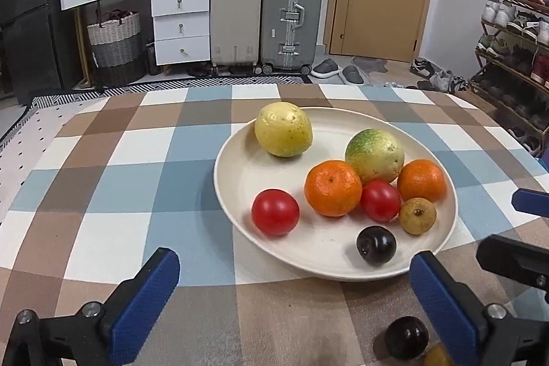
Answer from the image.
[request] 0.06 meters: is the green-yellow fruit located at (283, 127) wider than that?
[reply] No
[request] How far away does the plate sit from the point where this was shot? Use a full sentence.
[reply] From where the picture was taken, the plate is about 0.184 meters away.
